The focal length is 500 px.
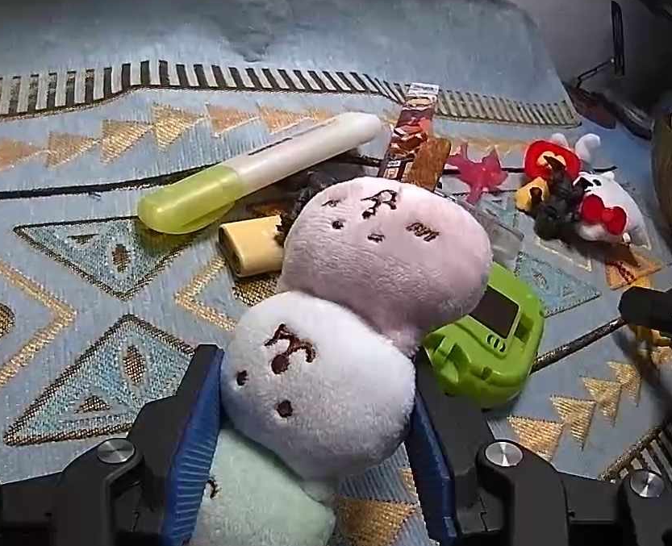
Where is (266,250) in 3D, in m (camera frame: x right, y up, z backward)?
(-0.026, 0.008, -0.183)

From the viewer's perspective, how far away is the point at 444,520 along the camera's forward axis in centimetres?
7.2

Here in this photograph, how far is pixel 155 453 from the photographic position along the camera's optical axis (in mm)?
78

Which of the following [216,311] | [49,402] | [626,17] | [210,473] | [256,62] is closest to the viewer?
[210,473]

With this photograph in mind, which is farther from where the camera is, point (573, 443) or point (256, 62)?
point (256, 62)

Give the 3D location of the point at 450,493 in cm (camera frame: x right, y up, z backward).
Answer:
(1.9, -3.6, -7.5)

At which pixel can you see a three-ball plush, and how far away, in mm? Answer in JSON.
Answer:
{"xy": [386, 251], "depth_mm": 105}

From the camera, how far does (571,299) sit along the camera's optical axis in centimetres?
24.3

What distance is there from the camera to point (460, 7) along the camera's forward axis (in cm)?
34.5

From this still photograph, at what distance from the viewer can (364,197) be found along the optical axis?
0.370ft

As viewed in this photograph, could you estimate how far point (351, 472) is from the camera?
0.099 metres

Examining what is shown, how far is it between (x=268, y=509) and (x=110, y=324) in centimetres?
8.9

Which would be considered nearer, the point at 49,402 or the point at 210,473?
the point at 210,473

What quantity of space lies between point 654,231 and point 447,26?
237 mm

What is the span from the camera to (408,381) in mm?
103

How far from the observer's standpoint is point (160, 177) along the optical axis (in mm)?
204

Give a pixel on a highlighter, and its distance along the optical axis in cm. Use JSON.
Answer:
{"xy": [257, 178], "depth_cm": 19.2}

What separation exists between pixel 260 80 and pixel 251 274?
0.449 feet
